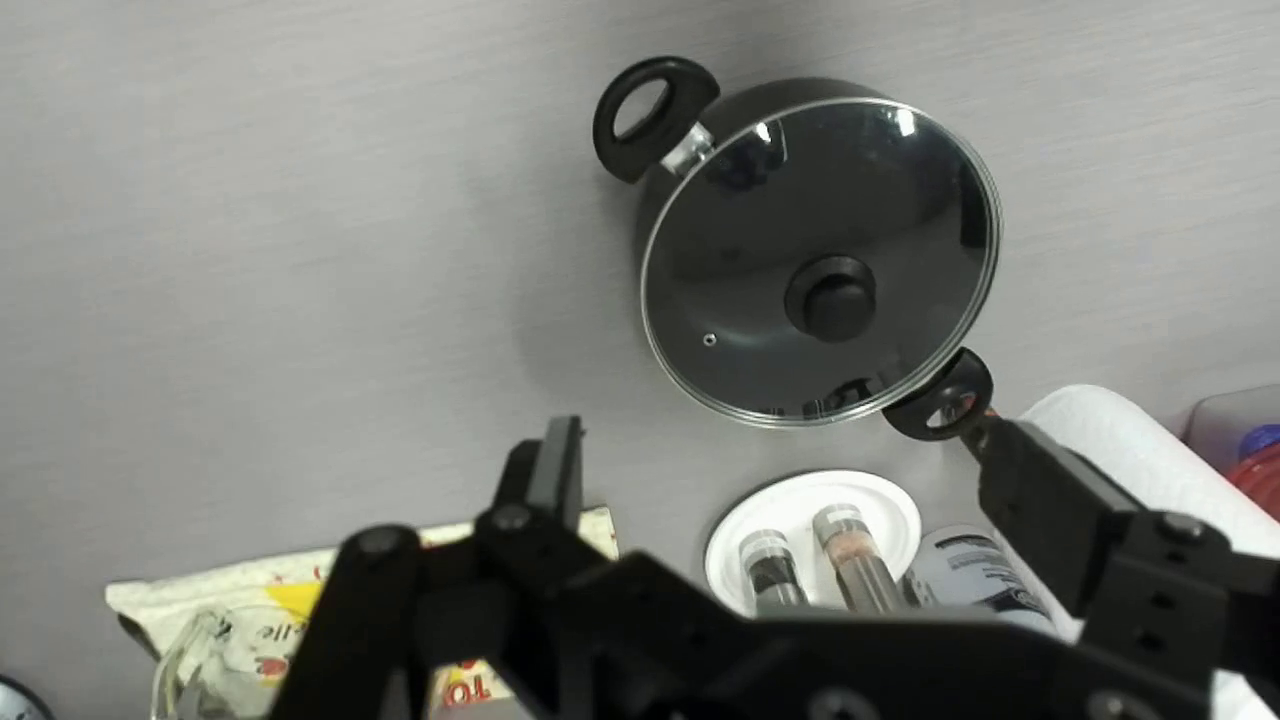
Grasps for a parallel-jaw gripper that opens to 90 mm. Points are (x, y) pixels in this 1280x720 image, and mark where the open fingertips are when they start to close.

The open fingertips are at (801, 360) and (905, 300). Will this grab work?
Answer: No

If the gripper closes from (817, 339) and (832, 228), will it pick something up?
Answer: Yes

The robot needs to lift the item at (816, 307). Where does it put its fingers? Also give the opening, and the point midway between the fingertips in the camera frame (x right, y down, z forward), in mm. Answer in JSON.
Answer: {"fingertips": [[770, 316], [880, 254]], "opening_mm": 81, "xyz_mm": [121, -52, 492]}

